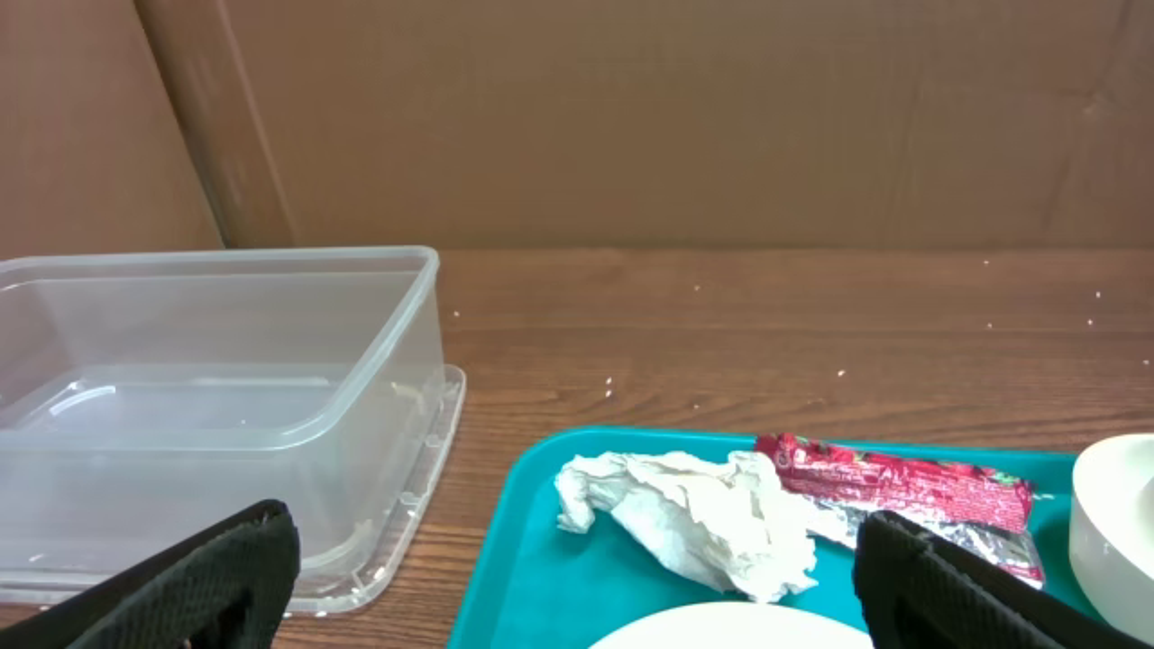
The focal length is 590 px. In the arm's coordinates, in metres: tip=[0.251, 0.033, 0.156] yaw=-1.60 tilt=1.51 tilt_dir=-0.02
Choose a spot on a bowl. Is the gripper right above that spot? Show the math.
Bowl: pixel (1111, 516)
Going straight down, the gripper lands: below the picture
Error right in the picture ≈ 0.208 m
Error up in the picture ≈ 0.099 m
Picture right, in the arm's axes = (cos(yaw), sin(yaw)) = (cos(-1.60), sin(-1.60)) = (-0.029, -1.000)
Picture up, in the arm's axes = (-sin(yaw), cos(yaw)) = (1.000, -0.029)
Move = error right × picture right + error up × picture up = 0.208 × (-0.029, -1.000) + 0.099 × (1.000, -0.029) = (0.093, -0.211) m
Target = tip + move = (0.251, 0.033) + (0.093, -0.211) = (0.344, -0.178) m
Length of the move = √(0.093² + (-0.211)²) = 0.231 m
Lined up (within 0.02 m)? 0.231 ≥ 0.02, so no
